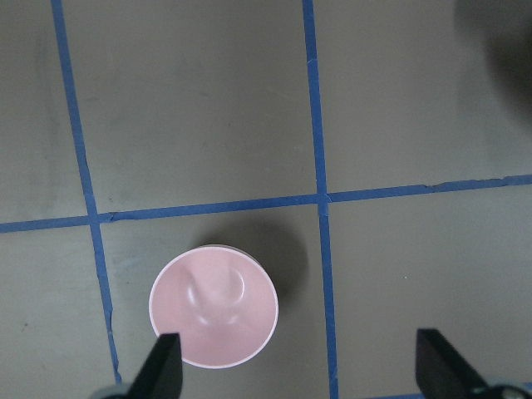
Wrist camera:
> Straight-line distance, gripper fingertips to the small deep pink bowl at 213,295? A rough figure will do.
~26 cm
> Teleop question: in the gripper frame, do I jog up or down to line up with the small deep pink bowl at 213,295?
down
